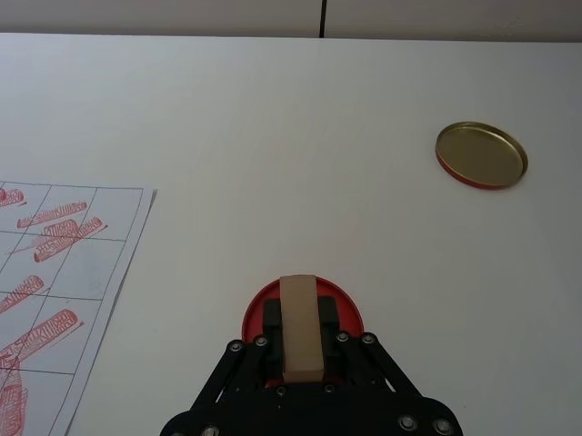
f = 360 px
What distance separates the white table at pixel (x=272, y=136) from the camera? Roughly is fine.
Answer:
The white table at pixel (x=272, y=136) sits about 33 centimeters away.
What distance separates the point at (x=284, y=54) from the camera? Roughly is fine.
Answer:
The point at (x=284, y=54) sits about 37 centimeters away.
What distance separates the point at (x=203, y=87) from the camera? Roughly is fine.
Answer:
The point at (x=203, y=87) sits about 35 centimeters away.
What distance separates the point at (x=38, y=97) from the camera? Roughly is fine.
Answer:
The point at (x=38, y=97) sits about 34 centimeters away.
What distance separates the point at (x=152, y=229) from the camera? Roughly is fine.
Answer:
The point at (x=152, y=229) sits about 26 centimeters away.
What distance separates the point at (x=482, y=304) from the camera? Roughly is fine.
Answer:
The point at (x=482, y=304) sits about 24 centimeters away.
